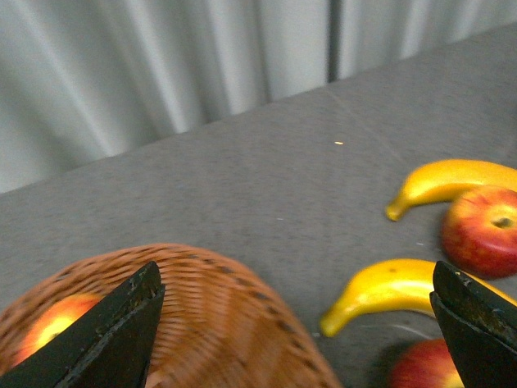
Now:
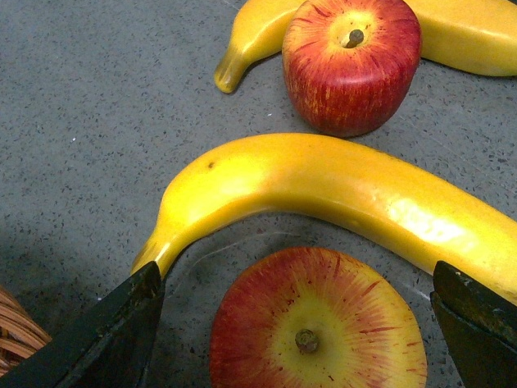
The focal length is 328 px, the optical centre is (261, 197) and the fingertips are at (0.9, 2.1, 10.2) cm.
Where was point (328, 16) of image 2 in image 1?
[487, 204]
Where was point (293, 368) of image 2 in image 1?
out of view
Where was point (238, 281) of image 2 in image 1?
[419, 347]
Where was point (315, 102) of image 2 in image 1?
[469, 252]
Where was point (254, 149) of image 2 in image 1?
[424, 269]
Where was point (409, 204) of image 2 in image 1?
out of view
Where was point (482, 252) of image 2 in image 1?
out of view
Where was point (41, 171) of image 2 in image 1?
[258, 233]
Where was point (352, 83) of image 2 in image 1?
[498, 249]
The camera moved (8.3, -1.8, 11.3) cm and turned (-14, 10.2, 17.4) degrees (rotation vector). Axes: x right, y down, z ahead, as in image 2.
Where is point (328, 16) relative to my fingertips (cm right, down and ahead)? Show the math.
Match in image 1: (487, 204)
Lens distortion: small
Corrected for the turn = (487, 204) rotated by (14, -10.2, -17.4) degrees = (399, 70)
Parallax in x = 399 − 328 = 71 px
Pixels from centre = 399 − 261 = 138 px
Depth = (focal length × move right − pixels from centre × move ahead) / parallax = (328 × 8.3 − 138 × 11.3) / 71 = (2722.4 − 1559.4) / 71 = 1163 / 71 = 16.4 cm
Right of the camera = (x − centre x) × depth / focal length = (328 − 261) × 16.4 / 328 = 3.3 cm
Down from the camera = (y − centre y) × depth / focal length = (16 − 197) × 16.4 / 328 = -9.0 cm
From the fingertips = (right, down, depth) − fingertips = (3.3, -9.0, 16.4) − (0.9, 2.1, 10.2) = (2.4, -11.1, 6.2) cm
Is that point where the fingertips would close? no
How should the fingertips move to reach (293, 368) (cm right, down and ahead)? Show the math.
Match in image 1: out of view, so can't triangulate
Depth ≈ 9.8 cm
Right of the camera = (x − centre x) × depth / focal length = (293 − 261) × 9.8 / 328 = 1.0 cm
Down from the camera = (y − centre y) × depth / focal length = (368 − 197) × 9.8 / 328 = 5.1 cm
From the fingertips = (right, down, depth) − fingertips = (1.0, 5.1, 9.8) − (0.9, 2.1, 10.2) = (0.1, 3.0, -0.4) cm
Is that point where the fingertips would close? no
